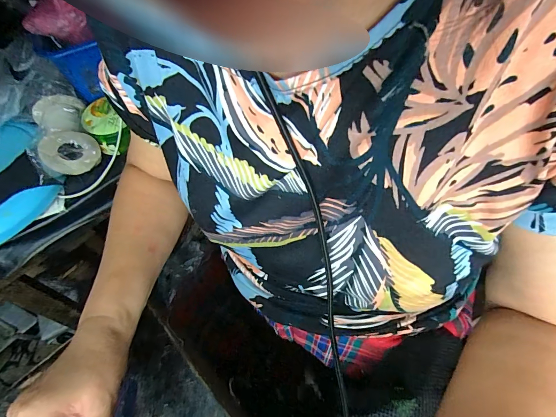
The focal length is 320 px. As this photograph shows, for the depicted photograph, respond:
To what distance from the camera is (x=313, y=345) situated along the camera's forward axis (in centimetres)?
39.1

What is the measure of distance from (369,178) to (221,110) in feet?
0.347

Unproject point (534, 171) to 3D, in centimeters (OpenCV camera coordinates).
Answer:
(12.8, -1.8, 15.7)

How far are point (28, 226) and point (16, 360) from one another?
2.736 ft

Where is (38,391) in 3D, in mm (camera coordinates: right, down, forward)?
(-165, 126, 218)

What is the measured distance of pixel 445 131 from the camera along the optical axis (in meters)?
0.158

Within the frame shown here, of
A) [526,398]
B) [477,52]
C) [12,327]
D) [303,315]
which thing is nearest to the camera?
[477,52]

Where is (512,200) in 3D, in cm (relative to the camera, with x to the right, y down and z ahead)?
(12.7, -0.4, 17.1)

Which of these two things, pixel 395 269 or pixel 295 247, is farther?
pixel 295 247

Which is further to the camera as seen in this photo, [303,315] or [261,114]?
[303,315]

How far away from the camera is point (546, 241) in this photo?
0.619 feet

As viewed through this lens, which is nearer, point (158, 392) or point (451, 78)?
point (451, 78)

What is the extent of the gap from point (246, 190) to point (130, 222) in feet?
0.587

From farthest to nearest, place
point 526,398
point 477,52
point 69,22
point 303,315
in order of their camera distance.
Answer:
point 69,22
point 303,315
point 526,398
point 477,52

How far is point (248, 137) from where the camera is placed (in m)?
0.213

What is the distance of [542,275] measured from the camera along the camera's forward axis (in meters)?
0.202

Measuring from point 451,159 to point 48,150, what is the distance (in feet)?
1.915

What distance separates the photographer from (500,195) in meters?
0.175

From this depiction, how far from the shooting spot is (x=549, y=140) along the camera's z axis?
14.4cm

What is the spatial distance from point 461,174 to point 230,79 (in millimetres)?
145

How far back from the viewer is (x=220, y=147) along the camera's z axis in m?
0.232

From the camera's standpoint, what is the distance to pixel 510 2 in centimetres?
12.8

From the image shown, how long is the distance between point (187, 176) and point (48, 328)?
762 millimetres
